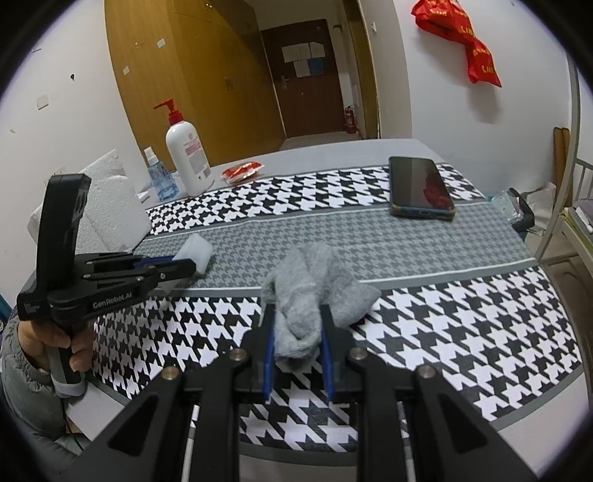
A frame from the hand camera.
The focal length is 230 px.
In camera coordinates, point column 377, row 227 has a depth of 22.2 cm.
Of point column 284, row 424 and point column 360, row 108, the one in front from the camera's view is point column 284, row 424.
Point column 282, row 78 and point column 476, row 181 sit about 321.5 cm from each other.
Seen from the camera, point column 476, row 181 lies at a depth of 109.2 cm.
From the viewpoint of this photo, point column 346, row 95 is 293.6 cm away.
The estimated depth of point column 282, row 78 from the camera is 283.8 cm.
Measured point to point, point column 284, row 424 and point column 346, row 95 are 392.0 cm apart.
